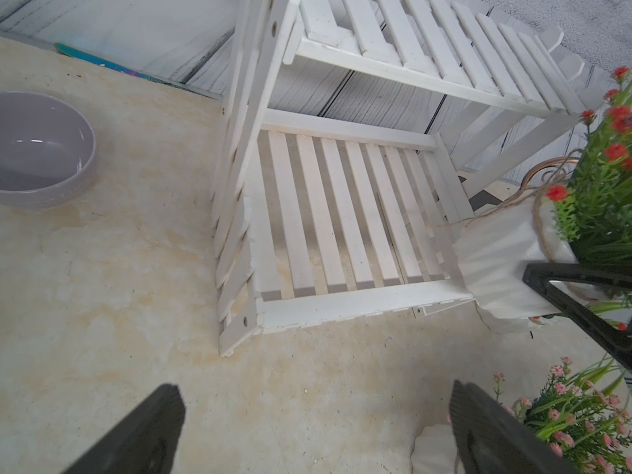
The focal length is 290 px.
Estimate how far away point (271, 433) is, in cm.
30.8
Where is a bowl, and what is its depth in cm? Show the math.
Position in the image: (16, 145)
Opposite edges: (8, 204), (23, 92)
Apparent size = √((23 − 8)² + (204 − 92)²) = 113 px
Real size ≈ 11.4 cm
Distance from the camera = focal length × real size ÷ apparent size = 290 × 11.4 ÷ 113 = 29.3 cm
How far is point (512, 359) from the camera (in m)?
0.482
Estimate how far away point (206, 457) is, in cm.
28.0
